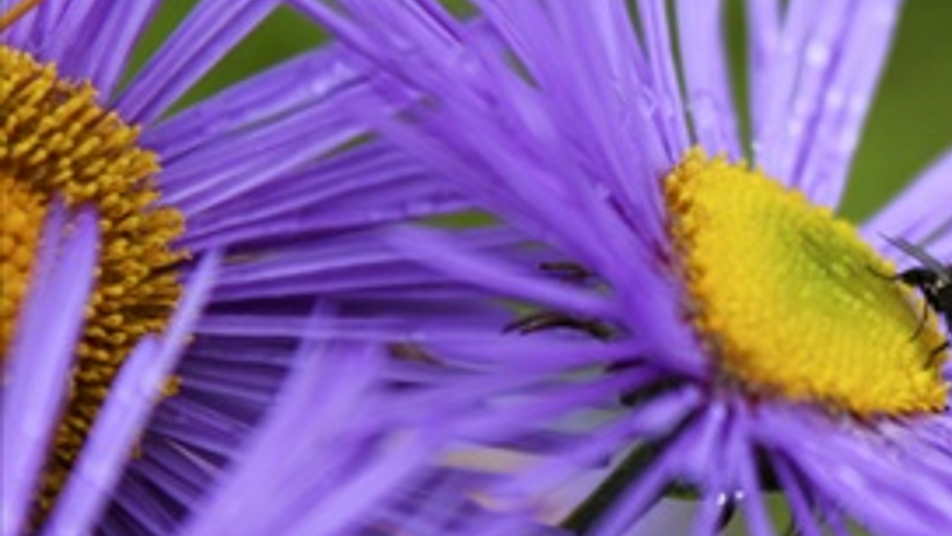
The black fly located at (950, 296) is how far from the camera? It's 16.4 centimetres away.
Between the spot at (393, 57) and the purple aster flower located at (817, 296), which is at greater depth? The more distant is the purple aster flower located at (817, 296).
